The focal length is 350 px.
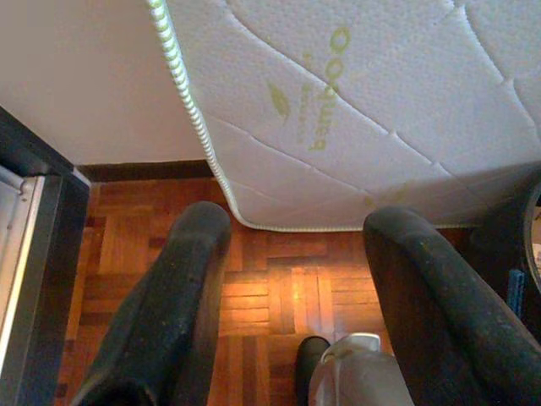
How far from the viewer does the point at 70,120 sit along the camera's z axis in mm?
549

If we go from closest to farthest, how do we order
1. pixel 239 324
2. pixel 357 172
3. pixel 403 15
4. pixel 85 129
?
pixel 403 15, pixel 357 172, pixel 85 129, pixel 239 324

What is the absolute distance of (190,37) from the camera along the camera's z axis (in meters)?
0.237

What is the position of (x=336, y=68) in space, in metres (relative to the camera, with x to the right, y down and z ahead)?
(0.049, -0.107, 0.267)

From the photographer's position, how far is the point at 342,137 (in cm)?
36.3

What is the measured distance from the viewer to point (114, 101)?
501 millimetres

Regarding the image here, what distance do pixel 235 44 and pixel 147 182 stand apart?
58.7 cm

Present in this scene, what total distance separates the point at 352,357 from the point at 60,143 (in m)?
0.605

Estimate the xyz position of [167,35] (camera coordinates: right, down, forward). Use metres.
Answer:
(-0.073, -0.116, 0.234)

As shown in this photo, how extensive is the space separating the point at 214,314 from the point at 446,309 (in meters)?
0.050

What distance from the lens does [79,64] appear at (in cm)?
42.9

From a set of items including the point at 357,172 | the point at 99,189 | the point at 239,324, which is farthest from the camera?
the point at 99,189

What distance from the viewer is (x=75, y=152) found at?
0.651m

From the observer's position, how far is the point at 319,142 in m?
0.371

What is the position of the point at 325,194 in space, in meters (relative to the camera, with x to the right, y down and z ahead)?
(0.077, -0.014, 0.510)

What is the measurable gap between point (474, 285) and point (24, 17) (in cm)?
48.0

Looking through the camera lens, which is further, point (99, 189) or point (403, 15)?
point (99, 189)

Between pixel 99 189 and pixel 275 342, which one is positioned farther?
pixel 99 189

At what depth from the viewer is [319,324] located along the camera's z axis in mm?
656

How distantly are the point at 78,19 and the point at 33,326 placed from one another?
1.678ft

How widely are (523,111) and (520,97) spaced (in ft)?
0.089

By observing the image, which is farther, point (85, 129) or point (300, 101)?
point (85, 129)

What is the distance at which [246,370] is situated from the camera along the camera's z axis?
2.082 ft
